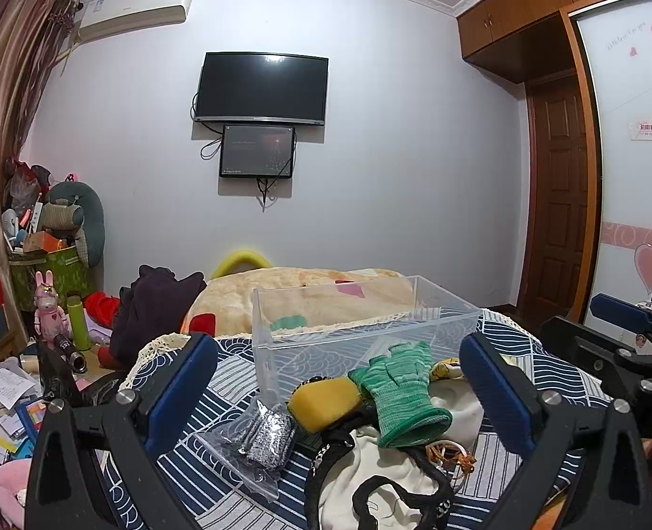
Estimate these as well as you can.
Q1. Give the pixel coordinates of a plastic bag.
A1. [257, 439]

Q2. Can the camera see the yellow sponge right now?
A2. Yes.

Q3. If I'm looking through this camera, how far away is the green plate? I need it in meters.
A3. No green plate in view.

